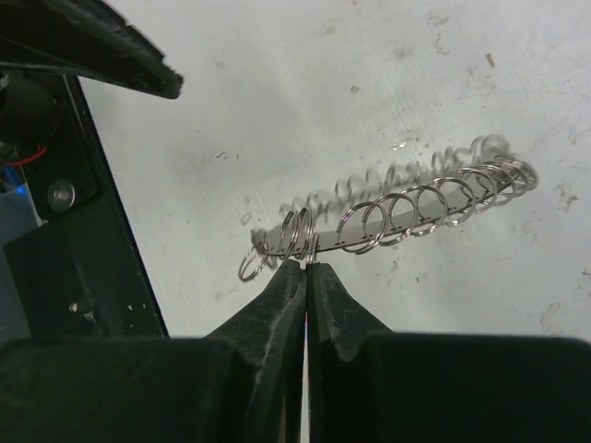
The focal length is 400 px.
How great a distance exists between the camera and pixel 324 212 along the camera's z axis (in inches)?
13.33

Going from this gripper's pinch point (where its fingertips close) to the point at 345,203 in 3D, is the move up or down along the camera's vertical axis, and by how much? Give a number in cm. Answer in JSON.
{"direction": "up", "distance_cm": 3.3}

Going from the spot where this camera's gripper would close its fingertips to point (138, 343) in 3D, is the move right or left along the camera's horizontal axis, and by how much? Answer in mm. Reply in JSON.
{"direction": "left", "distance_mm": 18}

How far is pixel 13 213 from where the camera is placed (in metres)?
0.415

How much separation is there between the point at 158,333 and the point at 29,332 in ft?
0.460

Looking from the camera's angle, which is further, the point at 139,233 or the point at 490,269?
the point at 139,233

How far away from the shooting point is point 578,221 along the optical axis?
0.291m

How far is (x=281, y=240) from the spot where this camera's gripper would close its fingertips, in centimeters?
19.5

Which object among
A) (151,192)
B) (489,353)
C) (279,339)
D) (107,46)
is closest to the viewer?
(489,353)

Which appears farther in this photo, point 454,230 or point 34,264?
point 34,264

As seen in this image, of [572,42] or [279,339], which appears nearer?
[279,339]

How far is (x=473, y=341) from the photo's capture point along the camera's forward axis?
3.4 cm

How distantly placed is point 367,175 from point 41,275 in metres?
0.329

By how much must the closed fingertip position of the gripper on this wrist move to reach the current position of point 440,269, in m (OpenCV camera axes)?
(0.112, 0.020, 0.164)

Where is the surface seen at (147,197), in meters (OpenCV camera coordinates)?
(-0.138, -0.023, 0.381)

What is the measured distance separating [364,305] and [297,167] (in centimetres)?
12.9

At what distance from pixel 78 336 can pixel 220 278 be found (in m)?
0.154

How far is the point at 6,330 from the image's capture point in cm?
40.9

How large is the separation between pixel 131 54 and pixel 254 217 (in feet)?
0.819

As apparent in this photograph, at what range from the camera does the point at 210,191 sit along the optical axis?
365mm

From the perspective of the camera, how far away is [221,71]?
368mm

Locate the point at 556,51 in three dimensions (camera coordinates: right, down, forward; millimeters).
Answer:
(204, -133, 300)

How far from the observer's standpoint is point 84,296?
1.275 ft

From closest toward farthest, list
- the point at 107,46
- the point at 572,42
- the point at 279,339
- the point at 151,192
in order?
the point at 279,339 < the point at 107,46 < the point at 572,42 < the point at 151,192

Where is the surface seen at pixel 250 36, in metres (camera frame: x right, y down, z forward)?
(-0.040, -0.167, 0.363)

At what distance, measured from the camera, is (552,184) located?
29.7 cm

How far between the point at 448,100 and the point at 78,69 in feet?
0.924
